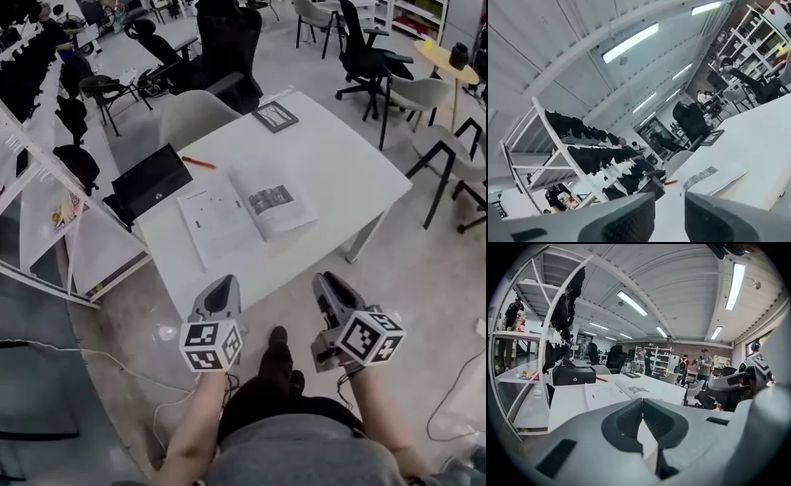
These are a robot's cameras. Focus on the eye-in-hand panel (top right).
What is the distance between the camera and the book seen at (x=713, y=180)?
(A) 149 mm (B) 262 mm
(B)
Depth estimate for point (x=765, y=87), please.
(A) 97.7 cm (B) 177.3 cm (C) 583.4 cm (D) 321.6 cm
(A)
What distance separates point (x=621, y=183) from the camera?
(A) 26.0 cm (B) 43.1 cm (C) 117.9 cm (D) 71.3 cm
(C)
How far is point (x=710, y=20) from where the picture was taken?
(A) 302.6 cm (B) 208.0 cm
(A)
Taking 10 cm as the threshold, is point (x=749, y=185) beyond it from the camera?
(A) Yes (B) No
(A)
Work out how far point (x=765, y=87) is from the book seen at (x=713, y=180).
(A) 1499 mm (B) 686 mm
(A)
